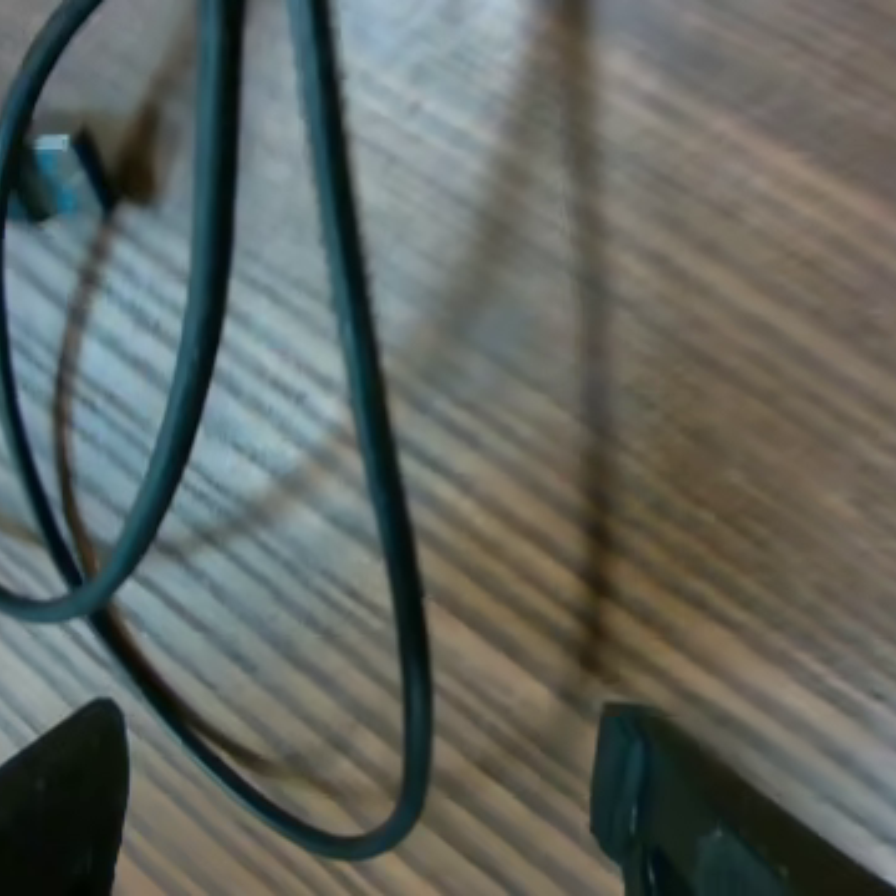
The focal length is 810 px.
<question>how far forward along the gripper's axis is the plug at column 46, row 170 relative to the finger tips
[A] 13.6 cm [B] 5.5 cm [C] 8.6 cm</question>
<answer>[B]</answer>
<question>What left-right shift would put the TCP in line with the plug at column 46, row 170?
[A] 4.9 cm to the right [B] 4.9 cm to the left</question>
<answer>[B]</answer>
